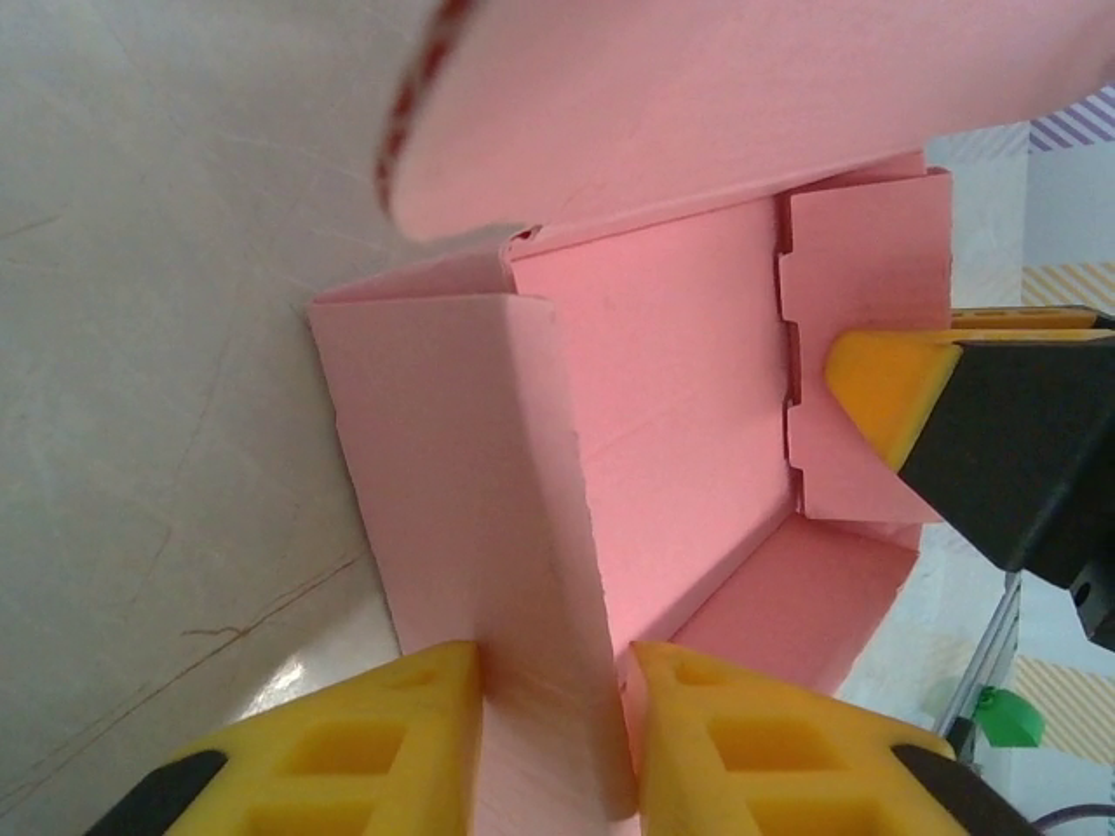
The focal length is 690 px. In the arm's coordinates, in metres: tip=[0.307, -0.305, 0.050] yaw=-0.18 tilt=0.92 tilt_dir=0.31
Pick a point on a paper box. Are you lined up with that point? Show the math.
Paper box: pixel (687, 253)
Spot straight below the gripper: (412, 626)
Offset right in the image: about 0.075 m
Offset up in the image: about 0.069 m
Image right, in the arm's axes = (cos(yaw), sin(yaw)) = (cos(-0.18), sin(-0.18)) = (0.984, -0.179)
Image up, in the arm's axes = (-sin(yaw), cos(yaw)) = (0.179, 0.984)
Move = offset right * image right + offset up * image up = 0.075 * (0.984, -0.179) + 0.069 * (0.179, 0.984) = (0.086, 0.054) m
Goal = tip + move = (0.307, -0.305) + (0.086, 0.054) = (0.393, -0.251) m
Length of the move = sqrt(0.086^2 + 0.054^2) = 0.102 m
Lined up (within 0.02 m)? 0.102 >= 0.02, so no
